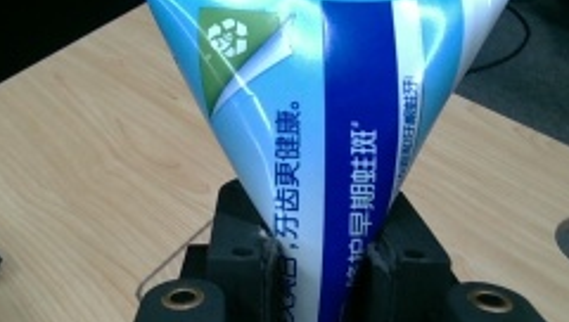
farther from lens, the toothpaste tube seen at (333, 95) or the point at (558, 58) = the point at (558, 58)
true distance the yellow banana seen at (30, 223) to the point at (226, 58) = no yellow banana visible
